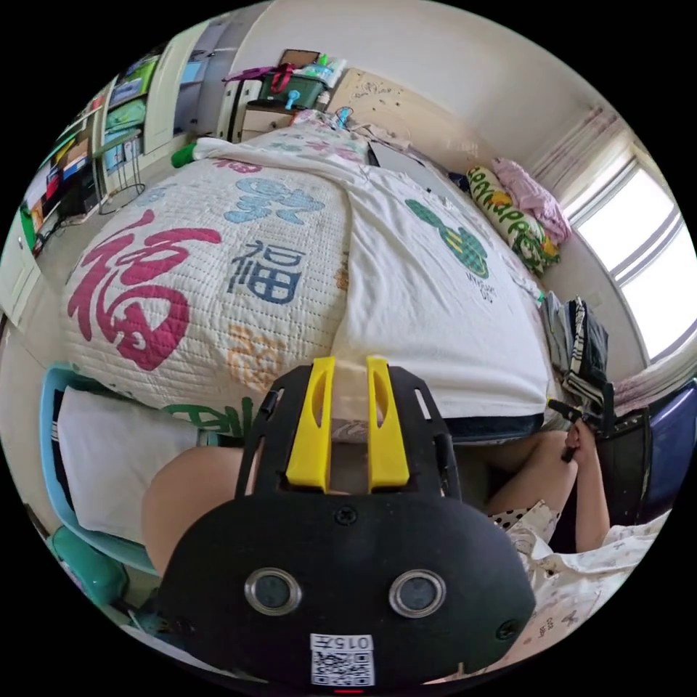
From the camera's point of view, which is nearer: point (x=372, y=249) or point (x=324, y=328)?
point (x=324, y=328)

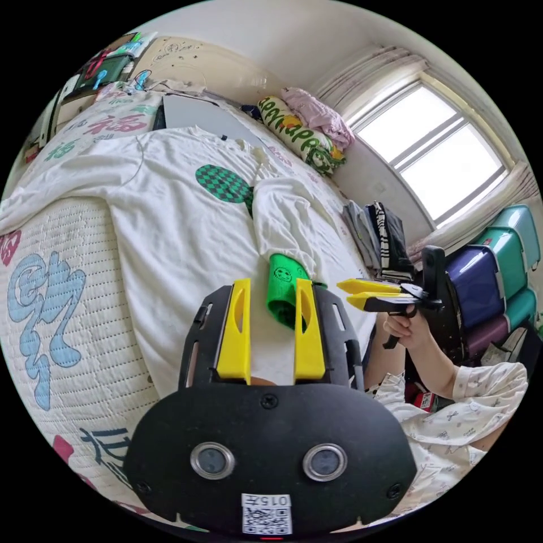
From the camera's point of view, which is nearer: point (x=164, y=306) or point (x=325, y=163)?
point (x=164, y=306)

